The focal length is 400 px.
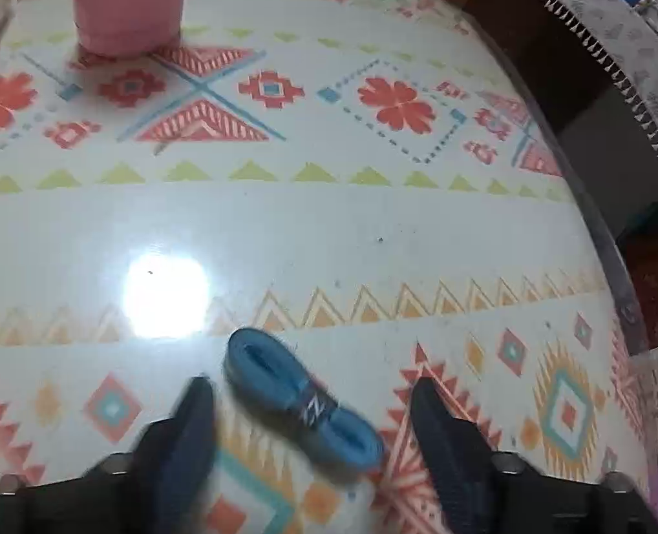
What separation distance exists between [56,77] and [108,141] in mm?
69

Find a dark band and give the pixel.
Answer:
(302, 407)

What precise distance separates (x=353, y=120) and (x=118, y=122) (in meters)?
0.129

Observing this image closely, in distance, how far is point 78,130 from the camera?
161 mm

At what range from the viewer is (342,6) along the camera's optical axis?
280 millimetres

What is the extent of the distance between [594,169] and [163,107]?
5.601 feet

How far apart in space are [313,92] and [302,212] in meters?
0.086

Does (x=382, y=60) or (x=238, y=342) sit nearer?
(x=238, y=342)

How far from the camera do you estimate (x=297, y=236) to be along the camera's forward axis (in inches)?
6.88

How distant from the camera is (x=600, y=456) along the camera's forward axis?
18.2 cm

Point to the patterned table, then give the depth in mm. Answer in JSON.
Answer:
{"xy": [251, 226], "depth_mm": 169}

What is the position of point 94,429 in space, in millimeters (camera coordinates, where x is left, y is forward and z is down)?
(84, 116, 58)

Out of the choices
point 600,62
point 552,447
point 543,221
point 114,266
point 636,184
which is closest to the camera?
point 114,266

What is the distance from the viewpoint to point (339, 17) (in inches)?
10.63

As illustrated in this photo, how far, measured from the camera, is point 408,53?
10.84 inches

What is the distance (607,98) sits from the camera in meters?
1.211

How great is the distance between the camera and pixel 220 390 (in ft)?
0.451

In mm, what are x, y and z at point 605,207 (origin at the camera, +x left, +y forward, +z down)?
(-1141, 1336, -255)

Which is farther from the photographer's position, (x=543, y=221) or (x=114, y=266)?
(x=543, y=221)

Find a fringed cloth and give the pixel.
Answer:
(637, 66)
